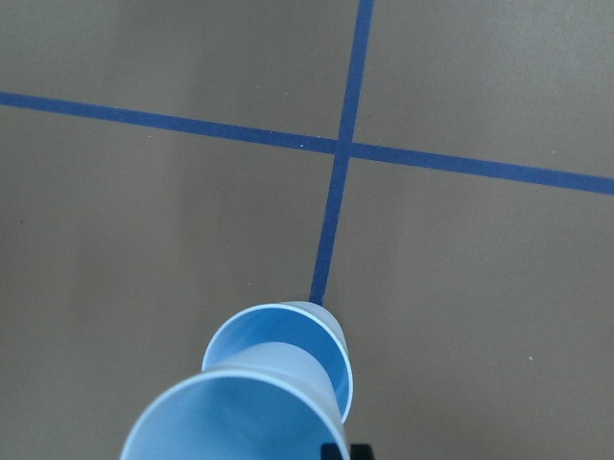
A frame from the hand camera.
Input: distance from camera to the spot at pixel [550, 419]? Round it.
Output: 11 inches.
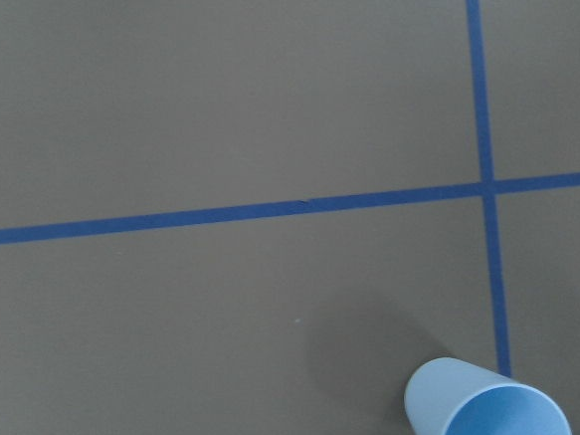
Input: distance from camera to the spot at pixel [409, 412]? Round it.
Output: 12 inches.
